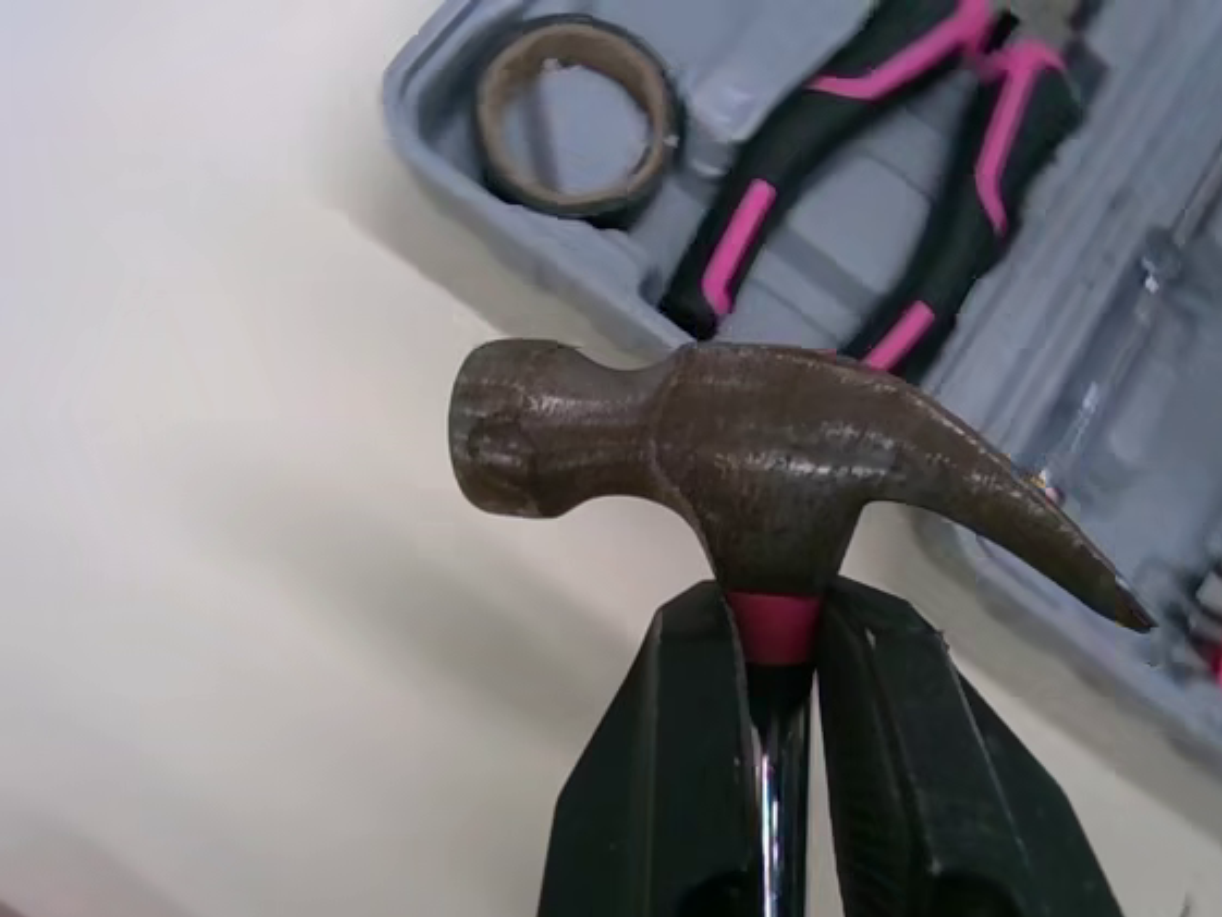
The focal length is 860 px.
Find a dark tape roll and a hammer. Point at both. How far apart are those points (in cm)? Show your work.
Dark tape roll: pixel (582, 42), depth ≈ 16.7 cm
Hammer: pixel (767, 445), depth ≈ 8.7 cm
Gap across the image ≈ 9.2 cm
Depth gap = 16.7 - 8.7 = 8.0 cm
Distance = sqrt(gap across the image^2 + depth gap^2) = sqrt(9.2^2 + 8.0^2) = 12.2 cm
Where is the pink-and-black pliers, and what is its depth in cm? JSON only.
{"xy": [907, 44], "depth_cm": 17.6}
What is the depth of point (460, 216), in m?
0.162
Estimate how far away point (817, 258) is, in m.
0.173
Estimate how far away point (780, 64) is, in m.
0.175
